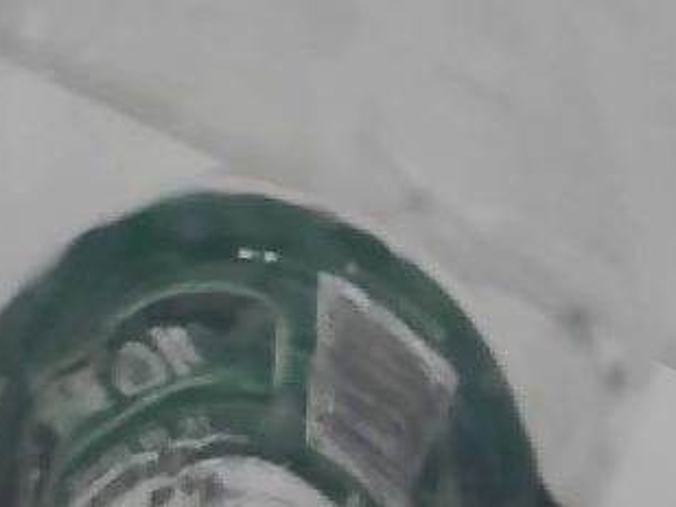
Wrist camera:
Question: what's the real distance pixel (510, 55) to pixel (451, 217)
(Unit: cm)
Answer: 7.3 cm.

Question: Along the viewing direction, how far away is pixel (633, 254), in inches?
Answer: 19.5 in.

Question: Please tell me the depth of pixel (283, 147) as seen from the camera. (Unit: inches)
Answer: 19.1 in.

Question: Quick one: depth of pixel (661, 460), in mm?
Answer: 483 mm.

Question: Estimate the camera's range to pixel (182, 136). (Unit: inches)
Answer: 19.7 in.

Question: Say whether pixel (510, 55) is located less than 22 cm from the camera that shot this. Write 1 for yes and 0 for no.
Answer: 0

